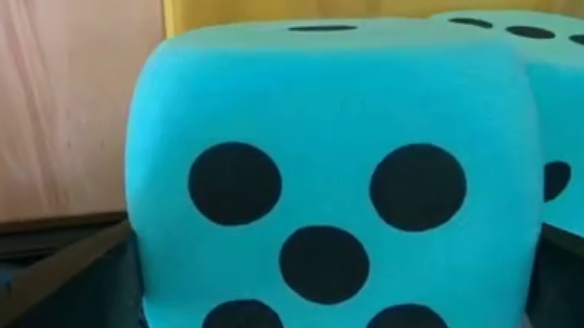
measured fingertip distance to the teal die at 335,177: 1.1 in.
